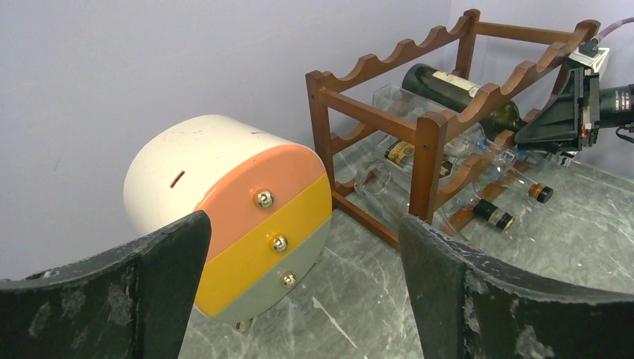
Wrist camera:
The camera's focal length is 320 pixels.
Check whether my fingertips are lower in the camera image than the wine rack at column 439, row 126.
Yes
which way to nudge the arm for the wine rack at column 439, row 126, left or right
Right
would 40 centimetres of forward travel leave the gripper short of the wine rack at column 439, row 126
No
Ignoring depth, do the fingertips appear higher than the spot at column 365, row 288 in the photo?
Yes
